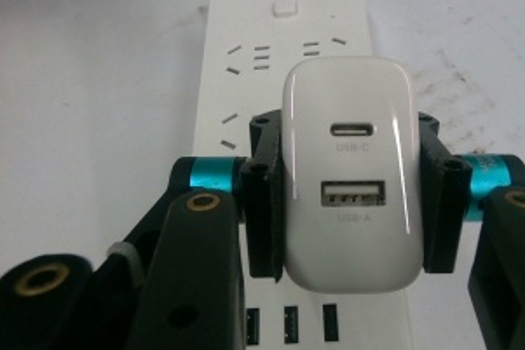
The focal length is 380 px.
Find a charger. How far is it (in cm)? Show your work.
Pixel: (351, 215)
Edges: (351, 58), (354, 293)
Size in pixels = √((354 - 351)² + (293 - 58)²) = 235 px
Real size ≈ 6.1 cm
Distance from the camera = focal length × real size / size in pixels = 380 × 6.1 / 235 = 9.9 cm
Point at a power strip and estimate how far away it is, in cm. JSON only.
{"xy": [290, 32], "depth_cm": 19.8}
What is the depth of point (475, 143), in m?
0.195
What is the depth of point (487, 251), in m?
0.076
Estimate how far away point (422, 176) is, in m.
0.095
